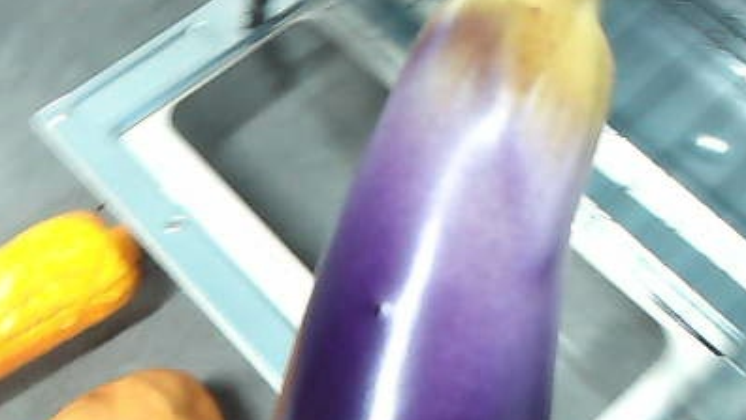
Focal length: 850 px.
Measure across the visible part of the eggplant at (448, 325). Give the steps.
True size: about 2.8 cm
Edge pixels: (310, 305), (556, 341)
Apparent size = sqrt((556 - 310)^2 + (341 - 305)^2) = 249 px
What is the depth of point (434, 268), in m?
0.088
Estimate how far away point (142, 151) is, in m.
0.391
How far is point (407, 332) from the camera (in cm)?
8.7
